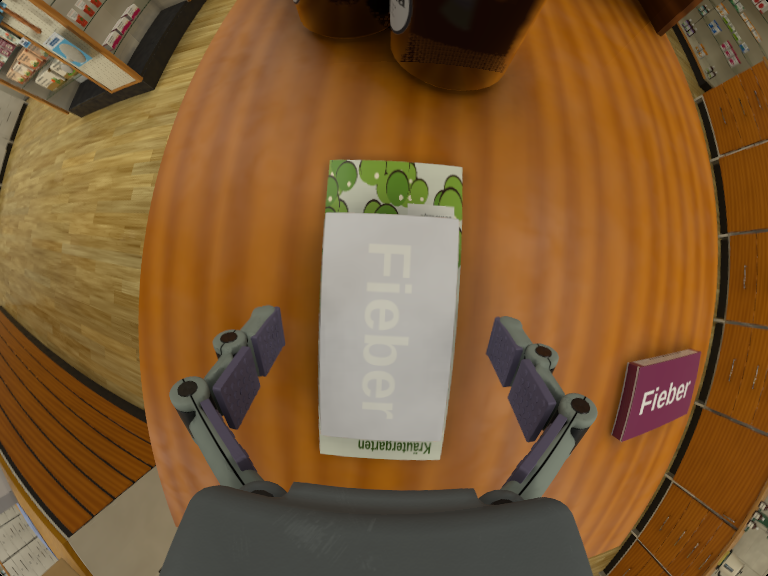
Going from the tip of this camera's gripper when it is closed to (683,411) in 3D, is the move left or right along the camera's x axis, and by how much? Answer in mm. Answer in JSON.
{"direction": "right", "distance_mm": 311}

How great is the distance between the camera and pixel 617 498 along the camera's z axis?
0.184 meters

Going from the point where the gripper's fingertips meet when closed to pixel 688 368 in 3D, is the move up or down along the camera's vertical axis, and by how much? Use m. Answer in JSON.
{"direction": "down", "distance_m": 0.057}

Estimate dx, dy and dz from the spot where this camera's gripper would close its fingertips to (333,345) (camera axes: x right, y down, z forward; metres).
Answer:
(-0.027, 0.007, 0.002)

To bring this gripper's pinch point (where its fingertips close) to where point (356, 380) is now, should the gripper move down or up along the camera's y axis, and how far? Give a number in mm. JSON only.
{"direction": "down", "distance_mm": 25}

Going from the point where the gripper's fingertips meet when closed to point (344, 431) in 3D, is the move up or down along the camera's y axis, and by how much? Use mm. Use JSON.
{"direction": "down", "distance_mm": 56}

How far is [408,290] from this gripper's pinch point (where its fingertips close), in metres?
0.023

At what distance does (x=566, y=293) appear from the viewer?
17.7 cm

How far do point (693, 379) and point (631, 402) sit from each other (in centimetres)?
11.2

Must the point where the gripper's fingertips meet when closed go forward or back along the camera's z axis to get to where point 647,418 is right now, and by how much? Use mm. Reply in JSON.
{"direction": "forward", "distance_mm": 24}

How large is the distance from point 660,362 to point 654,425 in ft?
0.219

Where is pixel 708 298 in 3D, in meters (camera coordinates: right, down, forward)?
(0.365, 0.012, 0.174)

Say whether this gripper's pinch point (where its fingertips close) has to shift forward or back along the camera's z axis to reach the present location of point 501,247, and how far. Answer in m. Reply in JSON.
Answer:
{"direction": "forward", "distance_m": 0.038}

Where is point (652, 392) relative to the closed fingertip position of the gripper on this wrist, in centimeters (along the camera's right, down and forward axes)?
(23.3, 7.0, 2.3)

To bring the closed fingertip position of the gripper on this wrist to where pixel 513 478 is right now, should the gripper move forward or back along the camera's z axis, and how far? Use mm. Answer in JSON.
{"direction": "back", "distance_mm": 77}

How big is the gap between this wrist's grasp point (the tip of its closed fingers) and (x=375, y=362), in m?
0.017

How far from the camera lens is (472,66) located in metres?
0.137

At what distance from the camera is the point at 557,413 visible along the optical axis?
3.11 inches

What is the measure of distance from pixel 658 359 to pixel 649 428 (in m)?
0.067

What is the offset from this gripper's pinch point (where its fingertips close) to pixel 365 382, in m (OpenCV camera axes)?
(-0.011, 0.026, 0.003)
